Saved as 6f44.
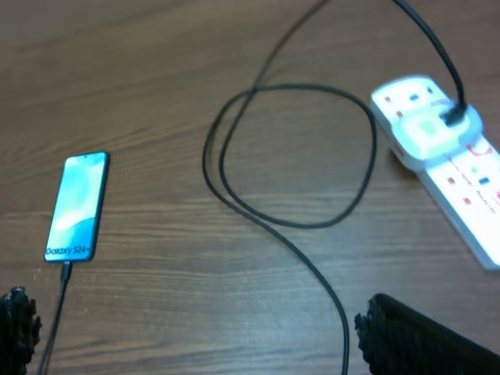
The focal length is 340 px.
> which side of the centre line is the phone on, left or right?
Left
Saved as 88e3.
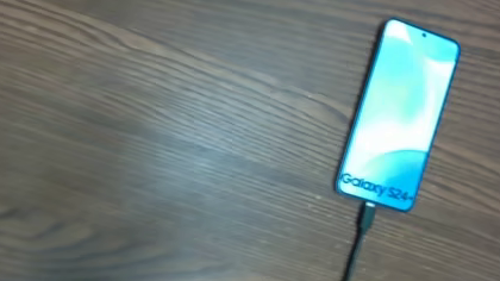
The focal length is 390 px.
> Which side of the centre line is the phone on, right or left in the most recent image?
Right
